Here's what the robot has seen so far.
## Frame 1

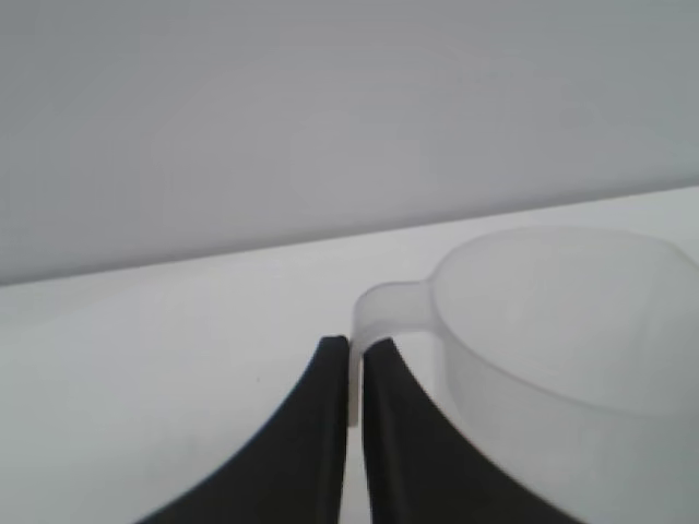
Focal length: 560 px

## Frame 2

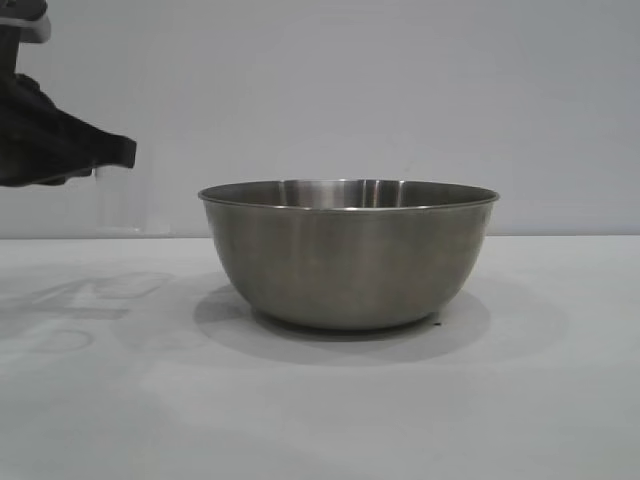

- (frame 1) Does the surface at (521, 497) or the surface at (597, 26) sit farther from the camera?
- The surface at (597, 26).
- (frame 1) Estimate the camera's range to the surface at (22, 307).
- 33.1 centimetres.
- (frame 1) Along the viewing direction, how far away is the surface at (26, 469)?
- 23.7 centimetres.
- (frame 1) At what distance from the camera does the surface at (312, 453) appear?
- 7.6 centimetres.
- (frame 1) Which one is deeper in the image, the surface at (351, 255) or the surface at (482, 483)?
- The surface at (351, 255).
